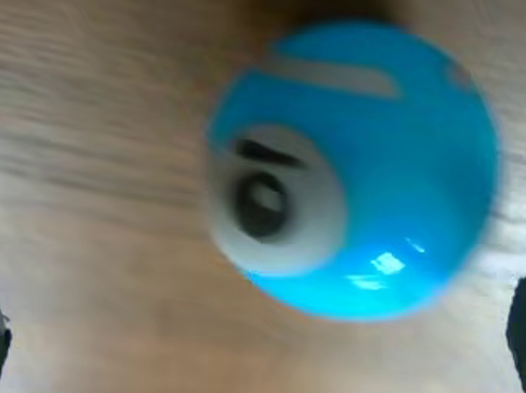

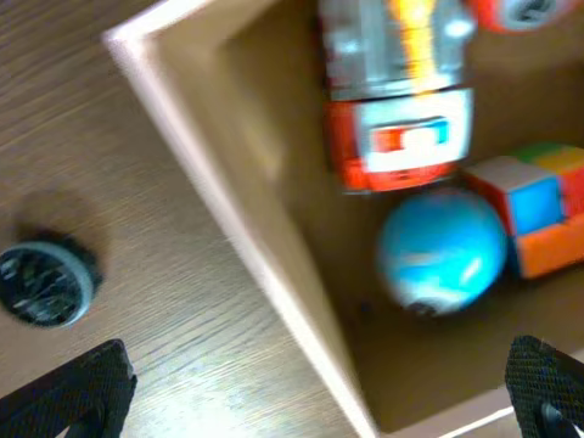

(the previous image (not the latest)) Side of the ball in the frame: right.
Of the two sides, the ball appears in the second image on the right.
